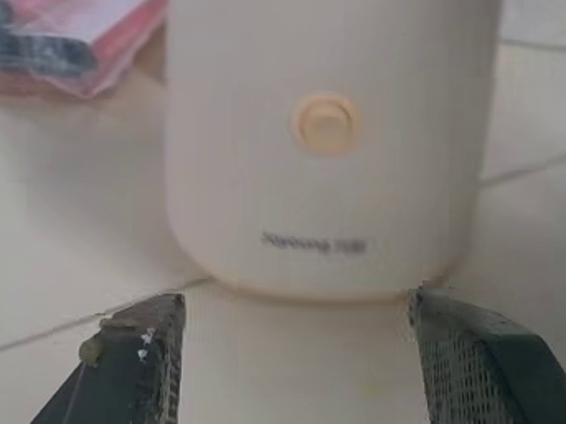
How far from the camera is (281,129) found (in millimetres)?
232

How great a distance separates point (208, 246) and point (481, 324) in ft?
0.630

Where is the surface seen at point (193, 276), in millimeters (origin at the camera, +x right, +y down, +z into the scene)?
(-37, 27, 267)

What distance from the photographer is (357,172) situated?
24.0cm

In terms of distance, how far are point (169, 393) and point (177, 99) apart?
0.614 feet

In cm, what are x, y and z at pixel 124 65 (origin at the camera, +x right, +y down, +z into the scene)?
(-9.7, -8.9, 39.7)

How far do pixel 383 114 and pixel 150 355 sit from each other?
0.569ft

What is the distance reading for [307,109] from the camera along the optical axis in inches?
8.98

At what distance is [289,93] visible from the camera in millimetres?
226

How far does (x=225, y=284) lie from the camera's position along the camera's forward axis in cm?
26.2

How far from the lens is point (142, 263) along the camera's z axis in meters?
0.273

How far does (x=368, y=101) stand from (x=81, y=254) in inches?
5.39

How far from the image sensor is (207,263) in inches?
10.53

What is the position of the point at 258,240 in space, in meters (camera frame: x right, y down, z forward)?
(-0.010, 0.011, 0.254)

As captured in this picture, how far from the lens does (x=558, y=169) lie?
349 millimetres

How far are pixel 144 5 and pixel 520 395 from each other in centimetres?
41.7

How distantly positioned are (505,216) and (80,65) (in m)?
0.256

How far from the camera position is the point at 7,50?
0.408m
